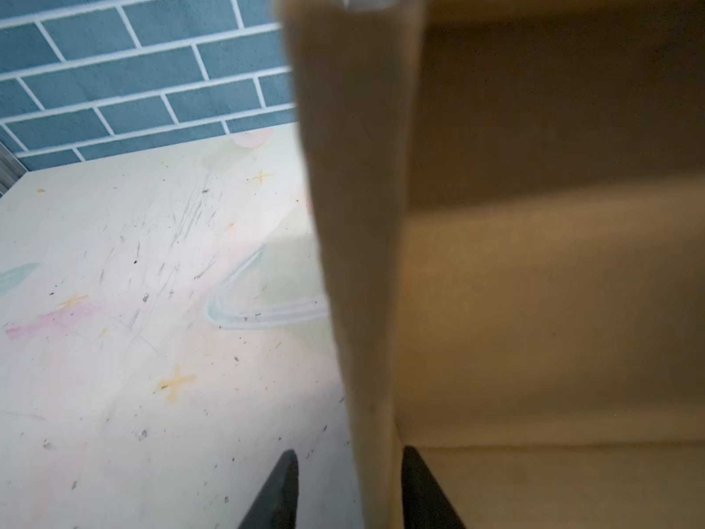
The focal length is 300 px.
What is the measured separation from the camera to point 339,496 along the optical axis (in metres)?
0.13

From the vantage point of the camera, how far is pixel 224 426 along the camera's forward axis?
0.531ft

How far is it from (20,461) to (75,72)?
1.381ft

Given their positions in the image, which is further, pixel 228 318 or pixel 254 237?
pixel 254 237

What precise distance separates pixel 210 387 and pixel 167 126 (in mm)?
401

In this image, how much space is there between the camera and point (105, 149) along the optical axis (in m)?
0.44

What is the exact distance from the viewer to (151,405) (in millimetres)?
175

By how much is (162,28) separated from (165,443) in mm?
423

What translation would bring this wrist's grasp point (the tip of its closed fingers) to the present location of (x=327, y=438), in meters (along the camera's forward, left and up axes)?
(0.063, 0.010, -0.029)

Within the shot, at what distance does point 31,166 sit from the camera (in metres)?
0.44

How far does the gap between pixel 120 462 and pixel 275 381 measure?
0.09 meters

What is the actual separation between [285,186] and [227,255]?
0.323ft

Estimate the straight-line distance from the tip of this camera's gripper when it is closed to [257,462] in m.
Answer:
0.08

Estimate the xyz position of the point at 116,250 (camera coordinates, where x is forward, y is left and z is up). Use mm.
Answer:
(278, 224, 12)

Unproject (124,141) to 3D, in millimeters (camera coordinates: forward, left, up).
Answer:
(438, 332, 165)

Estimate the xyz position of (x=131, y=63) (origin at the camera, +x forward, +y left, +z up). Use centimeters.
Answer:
(38.1, 27.3, 23.0)

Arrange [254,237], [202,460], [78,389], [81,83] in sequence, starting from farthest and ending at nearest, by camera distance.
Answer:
1. [81,83]
2. [254,237]
3. [78,389]
4. [202,460]

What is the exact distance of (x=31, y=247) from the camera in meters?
0.30

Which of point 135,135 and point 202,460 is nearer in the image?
point 202,460

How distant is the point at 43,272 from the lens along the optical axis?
0.27m

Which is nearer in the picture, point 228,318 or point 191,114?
point 228,318

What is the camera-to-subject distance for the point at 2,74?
1.211 feet

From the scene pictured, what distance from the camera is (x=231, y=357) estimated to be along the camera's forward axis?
0.19 meters

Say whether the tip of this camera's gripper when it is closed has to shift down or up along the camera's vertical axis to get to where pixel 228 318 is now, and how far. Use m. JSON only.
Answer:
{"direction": "up", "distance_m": 0.021}

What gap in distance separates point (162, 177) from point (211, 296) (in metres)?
0.21

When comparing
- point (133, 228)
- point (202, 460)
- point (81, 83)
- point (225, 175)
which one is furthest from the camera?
point (81, 83)
